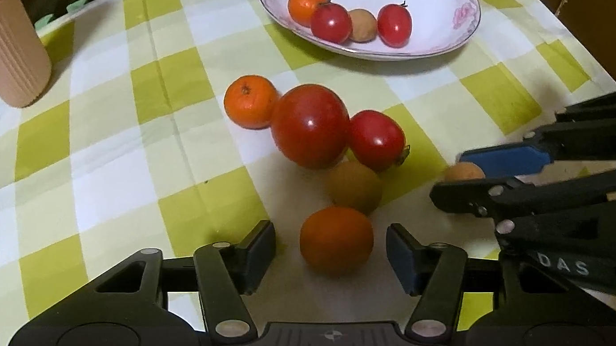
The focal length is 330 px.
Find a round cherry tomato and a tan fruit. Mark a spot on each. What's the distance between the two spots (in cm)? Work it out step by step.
Round cherry tomato: pixel (310, 119), depth: about 16.3 cm
Tan fruit: pixel (354, 185), depth: about 16.4 cm
Offset across the image: about 3.9 cm
Depth offset = 16.4 - 16.3 = 0.1 cm
Distance = sqrt(offset across the image^2 + depth offset^2) = sqrt(3.9^2 + 0.1^2) = 3.9 cm
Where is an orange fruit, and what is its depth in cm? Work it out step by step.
Pixel: (337, 235)
Opposite edges: (299, 241), (373, 241)
Apparent size = 373 - 299 = 74 px
True size: about 3.4 cm
Distance from the camera = focal length * true size / apparent size = 330 * 3.4 / 74 = 15.2 cm
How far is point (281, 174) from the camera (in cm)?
18.5
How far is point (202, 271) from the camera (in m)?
0.084
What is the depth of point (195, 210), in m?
0.167
